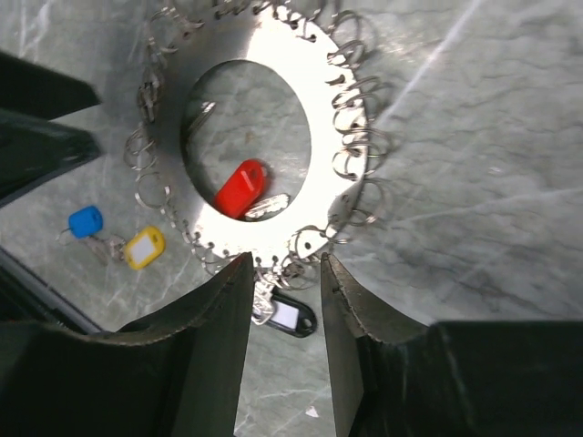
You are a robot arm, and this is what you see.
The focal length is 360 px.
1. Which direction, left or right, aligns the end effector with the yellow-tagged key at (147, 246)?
left
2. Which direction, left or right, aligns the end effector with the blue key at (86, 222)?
left
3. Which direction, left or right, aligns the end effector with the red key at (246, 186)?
left
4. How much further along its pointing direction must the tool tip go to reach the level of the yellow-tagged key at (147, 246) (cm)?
7.2
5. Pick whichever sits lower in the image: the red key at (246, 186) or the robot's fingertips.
the robot's fingertips
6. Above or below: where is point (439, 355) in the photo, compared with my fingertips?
below
